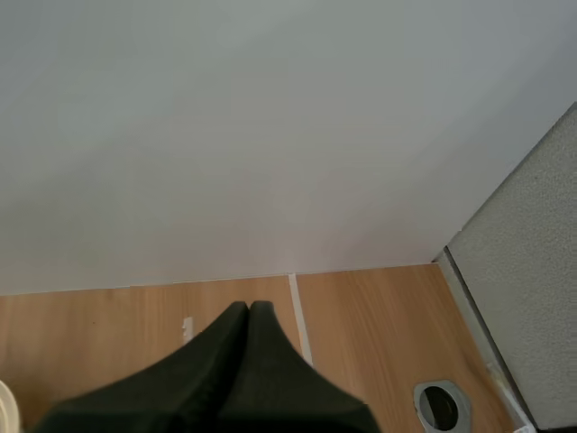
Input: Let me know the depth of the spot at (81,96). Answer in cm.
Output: 26.9 centimetres
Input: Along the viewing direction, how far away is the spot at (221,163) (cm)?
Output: 35.2 centimetres
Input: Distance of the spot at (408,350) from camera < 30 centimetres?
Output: No
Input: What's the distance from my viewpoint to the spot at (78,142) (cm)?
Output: 30.3 centimetres
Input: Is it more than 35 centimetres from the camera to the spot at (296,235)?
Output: Yes
